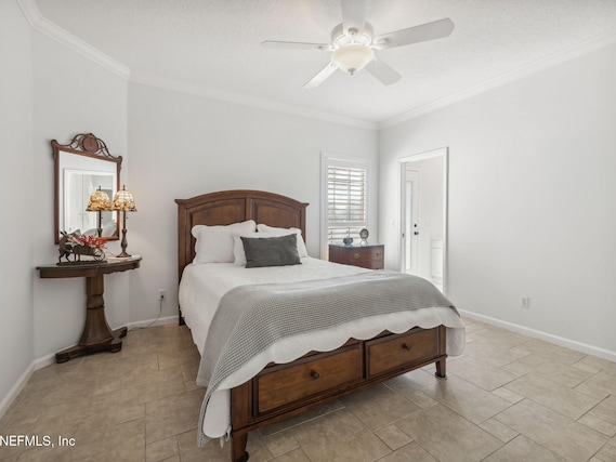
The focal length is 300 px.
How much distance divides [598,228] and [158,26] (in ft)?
13.7

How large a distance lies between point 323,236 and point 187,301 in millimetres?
2323

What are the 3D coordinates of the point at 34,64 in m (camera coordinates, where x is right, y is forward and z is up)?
(-2.21, 2.34, 1.35)

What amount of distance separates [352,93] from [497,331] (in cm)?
327

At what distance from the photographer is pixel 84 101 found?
274 centimetres

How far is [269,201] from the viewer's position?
401 centimetres

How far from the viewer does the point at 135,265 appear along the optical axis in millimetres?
2784

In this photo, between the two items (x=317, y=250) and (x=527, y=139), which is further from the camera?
(x=317, y=250)

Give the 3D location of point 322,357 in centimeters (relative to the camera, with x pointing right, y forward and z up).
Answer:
(8, 175, -75)

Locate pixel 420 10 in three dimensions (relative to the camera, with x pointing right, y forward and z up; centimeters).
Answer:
(85, 225, 166)

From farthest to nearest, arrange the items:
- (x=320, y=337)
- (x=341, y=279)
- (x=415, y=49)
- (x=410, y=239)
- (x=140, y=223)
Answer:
(x=410, y=239) → (x=140, y=223) → (x=415, y=49) → (x=341, y=279) → (x=320, y=337)

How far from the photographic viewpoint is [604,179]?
2.65 meters

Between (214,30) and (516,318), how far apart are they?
412 cm

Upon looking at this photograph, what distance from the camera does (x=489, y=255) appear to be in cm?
353

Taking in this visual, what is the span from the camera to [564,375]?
2350mm

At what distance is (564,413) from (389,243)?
3246 mm

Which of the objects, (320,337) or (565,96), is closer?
(320,337)

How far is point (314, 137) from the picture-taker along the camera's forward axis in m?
4.50

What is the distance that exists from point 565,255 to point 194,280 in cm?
356

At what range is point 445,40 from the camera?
104 inches

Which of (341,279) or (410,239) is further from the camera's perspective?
(410,239)

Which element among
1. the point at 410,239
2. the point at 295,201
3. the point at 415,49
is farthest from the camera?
the point at 410,239

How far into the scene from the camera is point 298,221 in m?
4.26
